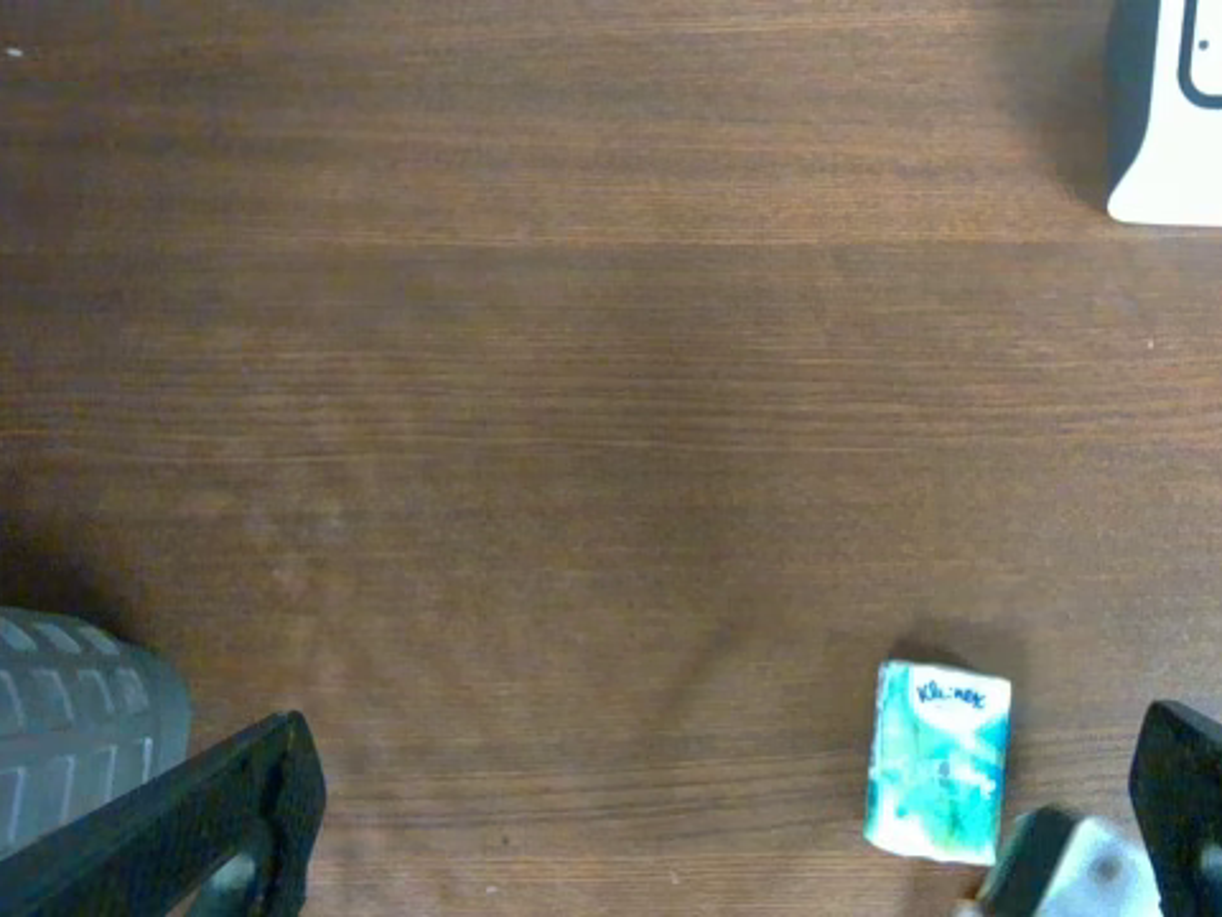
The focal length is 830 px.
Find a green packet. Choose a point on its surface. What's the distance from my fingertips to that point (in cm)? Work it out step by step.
Where the fingertips would meet: pixel (726, 753), depth ≈ 9.5 cm
Green packet: pixel (943, 704), depth ≈ 34.6 cm
Ahead = object depth - fingertip depth = 34.6 - 9.5 = 25.1 cm
Right of the fingertips ≈ 8.8 cm
Down from the fingertips ≈ 6.8 cm
Distance = sqrt(ahead^2 + right^2 + down^2) = sqrt(25.1^2 + 8.8^2 + 6.8^2) = 27.5 cm
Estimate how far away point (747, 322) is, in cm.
40.4
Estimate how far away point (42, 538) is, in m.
0.378
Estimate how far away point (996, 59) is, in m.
0.432
